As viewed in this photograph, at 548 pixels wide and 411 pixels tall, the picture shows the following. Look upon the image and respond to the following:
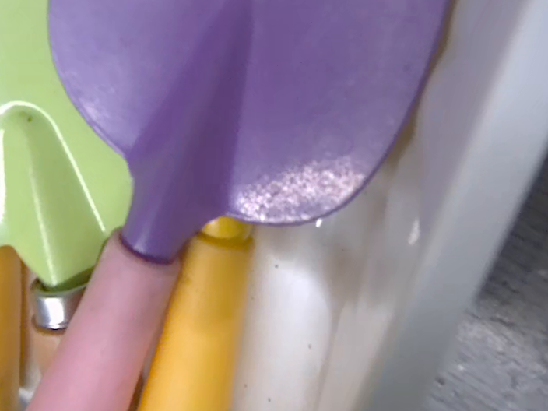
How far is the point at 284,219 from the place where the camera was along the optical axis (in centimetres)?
9.7

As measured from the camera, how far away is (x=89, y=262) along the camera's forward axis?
0.117 m

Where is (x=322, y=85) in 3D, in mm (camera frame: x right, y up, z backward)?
(8, 19, -85)

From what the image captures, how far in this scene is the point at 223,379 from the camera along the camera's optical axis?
0.370 feet

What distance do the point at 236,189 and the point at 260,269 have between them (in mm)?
34

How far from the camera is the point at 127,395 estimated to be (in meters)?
0.107

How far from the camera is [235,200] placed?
0.321ft

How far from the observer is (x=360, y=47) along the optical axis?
0.267ft

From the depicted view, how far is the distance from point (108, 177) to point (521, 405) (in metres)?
0.104

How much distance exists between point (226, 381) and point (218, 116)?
0.178ft

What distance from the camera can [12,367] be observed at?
147 millimetres

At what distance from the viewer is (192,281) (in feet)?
0.350

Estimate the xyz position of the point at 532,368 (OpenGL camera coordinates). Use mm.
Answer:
(57, -33, -123)

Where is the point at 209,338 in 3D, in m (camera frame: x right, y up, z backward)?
(-0.013, -0.025, -0.109)

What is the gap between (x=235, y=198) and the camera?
0.098m
